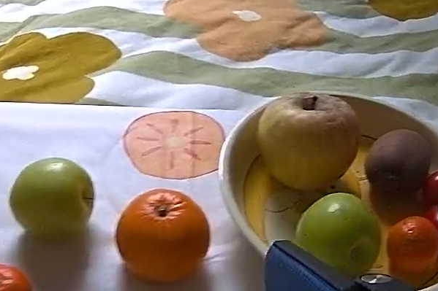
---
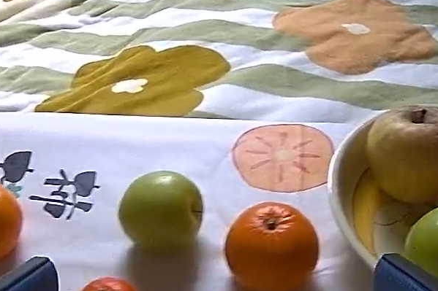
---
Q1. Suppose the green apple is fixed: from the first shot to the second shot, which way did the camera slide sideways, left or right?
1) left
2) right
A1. 1) left

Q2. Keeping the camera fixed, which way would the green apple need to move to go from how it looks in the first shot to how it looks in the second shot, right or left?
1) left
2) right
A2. 2) right

